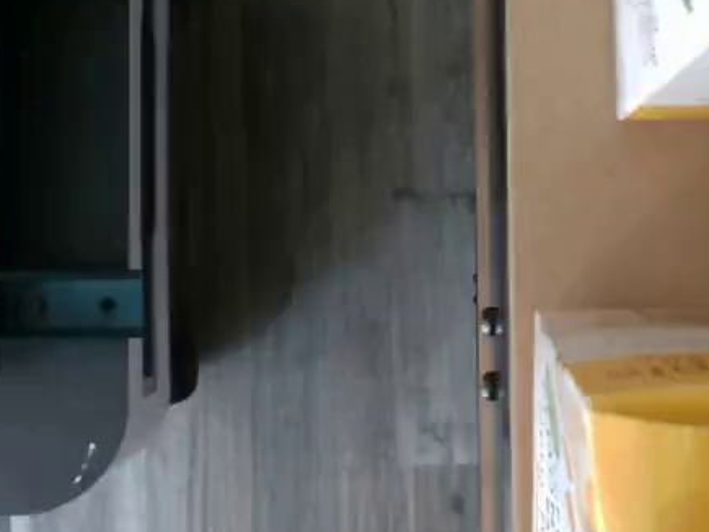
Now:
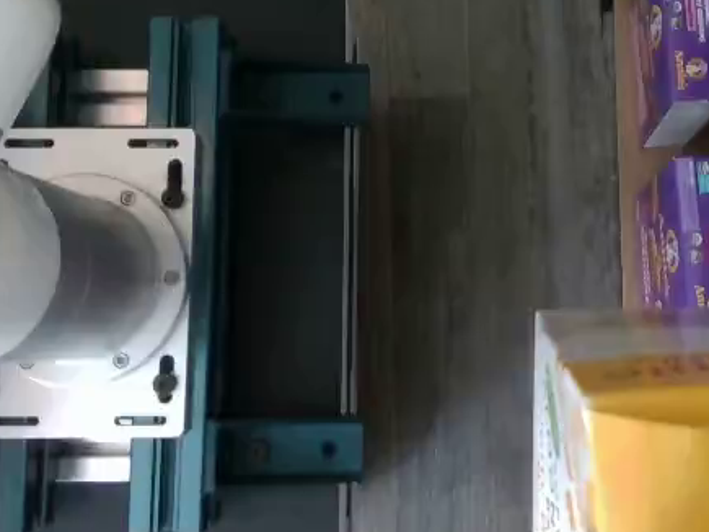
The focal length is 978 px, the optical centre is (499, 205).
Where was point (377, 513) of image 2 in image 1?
[231, 386]
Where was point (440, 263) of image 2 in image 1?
[295, 136]
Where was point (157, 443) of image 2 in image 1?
out of view
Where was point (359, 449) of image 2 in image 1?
[139, 305]
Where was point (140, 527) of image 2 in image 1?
out of view
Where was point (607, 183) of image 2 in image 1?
[469, 53]
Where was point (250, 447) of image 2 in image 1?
[24, 302]
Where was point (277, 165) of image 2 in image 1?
[58, 11]
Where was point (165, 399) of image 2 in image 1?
out of view
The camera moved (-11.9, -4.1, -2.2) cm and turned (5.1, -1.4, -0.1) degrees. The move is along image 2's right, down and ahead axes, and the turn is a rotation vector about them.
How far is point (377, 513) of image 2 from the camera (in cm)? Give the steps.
Match in image 1: (231, 386)
Lens distortion: small
With the camera's turn undone = (231, 386) rotated by (-5.1, 1.4, 0.1) degrees = (251, 476)
Parallax in x = 251 - 377 = -126 px
Pixels from centre = 251 - 499 = -248 px
Depth = (focal length · move right - pixels from centre · move ahead) / parallax = (978 · (-11.9) - (-248) · (-2.2)) / (-126) = (-11638.2 - 545.6) / (-126) = -12183.8 / (-126) = 96.7 cm
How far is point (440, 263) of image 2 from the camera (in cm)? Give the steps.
Match in image 1: (295, 136)
Lens distortion: small
With the camera's turn undone = (295, 136) rotated by (-5.1, 1.4, 0.1) degrees = (320, 223)
Parallax in x = 320 - 440 = -120 px
Pixels from centre = 320 - 499 = -179 px
Depth = (focal length · move right - pixels from centre · move ahead) / parallax = (978 · (-11.9) - (-179) · (-2.2)) / (-120) = (-11638.2 - 393.8) / (-120) = -12032 / (-120) = 100.3 cm
